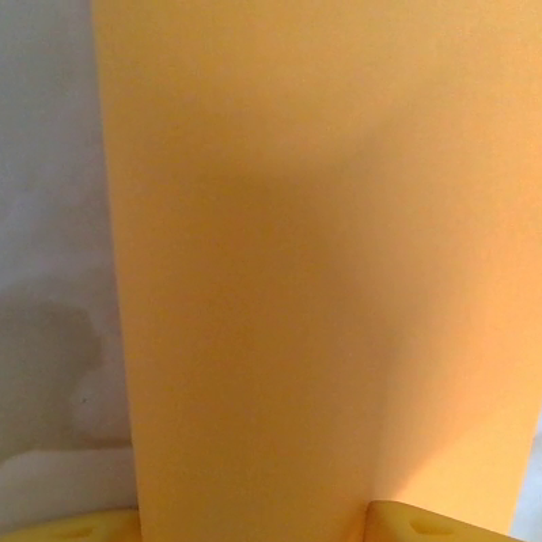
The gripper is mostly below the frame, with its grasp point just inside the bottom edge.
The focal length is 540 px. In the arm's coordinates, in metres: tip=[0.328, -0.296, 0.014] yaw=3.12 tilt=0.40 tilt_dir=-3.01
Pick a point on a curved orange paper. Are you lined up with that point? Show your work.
Curved orange paper: at (364, 272)
Where the gripper would land: (251, 525)
Error right in the image ~ 0.018 m
Error up in the image ~ 0.044 m
Image right, in the arm's axes = (cos(yaw), sin(yaw)) = (cos(3.12), sin(3.12)) = (-1.000, 0.022)
Image up, in the arm's axes = (-sin(yaw), cos(yaw)) = (-0.022, -1.000)
Move = error right * image right + error up * image up = 0.018 * (-1.000, 0.022) + 0.044 * (-0.022, -1.000) = (-0.019, -0.044) m
Goal = tip + move = (0.328, -0.296) + (-0.019, -0.044) = (0.309, -0.340) m
Length of the move = sqrt((-0.019)**2 + (-0.044)**2) = 0.048 m
Lined up (within 0.02 m)? 0.048 >= 0.02, so no
